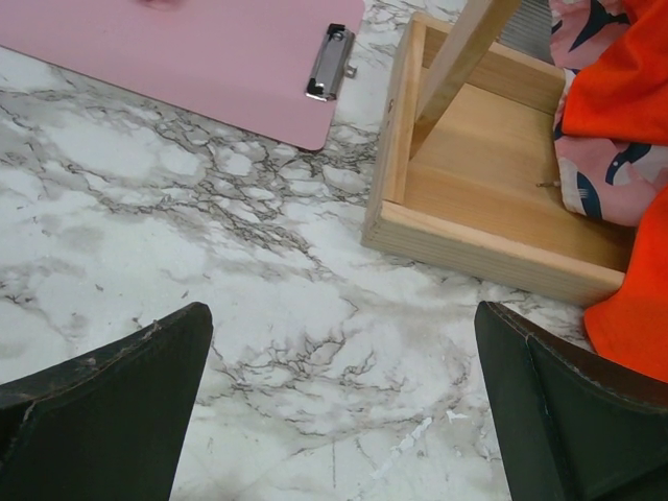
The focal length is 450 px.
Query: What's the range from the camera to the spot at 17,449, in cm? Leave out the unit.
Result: 6.8
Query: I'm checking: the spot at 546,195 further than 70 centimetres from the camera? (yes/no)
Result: no
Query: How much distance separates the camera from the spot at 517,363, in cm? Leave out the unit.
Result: 10.8
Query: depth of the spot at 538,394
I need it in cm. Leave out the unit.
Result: 9.6
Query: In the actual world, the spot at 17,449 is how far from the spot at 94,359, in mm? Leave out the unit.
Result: 32
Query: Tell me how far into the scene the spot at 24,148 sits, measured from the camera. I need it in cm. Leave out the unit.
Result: 34.5
